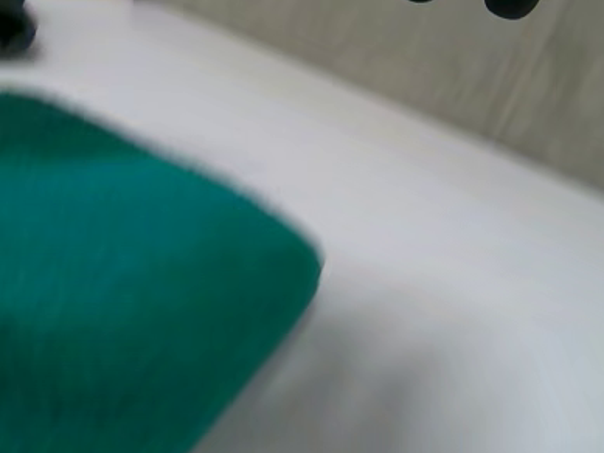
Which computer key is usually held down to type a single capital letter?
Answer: The Shift key
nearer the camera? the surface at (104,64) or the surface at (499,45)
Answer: That would be the surface at (104,64).
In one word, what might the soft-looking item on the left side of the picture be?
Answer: Cloth
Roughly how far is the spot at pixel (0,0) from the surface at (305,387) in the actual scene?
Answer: Looks like 386 mm.
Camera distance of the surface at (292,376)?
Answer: 230 mm from the camera.
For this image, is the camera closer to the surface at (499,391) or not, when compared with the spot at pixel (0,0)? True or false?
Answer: true
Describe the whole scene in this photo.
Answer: A blurry close-up shows a teal, fabric-like item on the left, resting on a pale white surface. A greyish-beige area crosses the upper right, and small black rounded shapes poke in at the top edge and the top left corner.
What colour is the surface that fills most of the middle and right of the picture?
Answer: The surface is white.
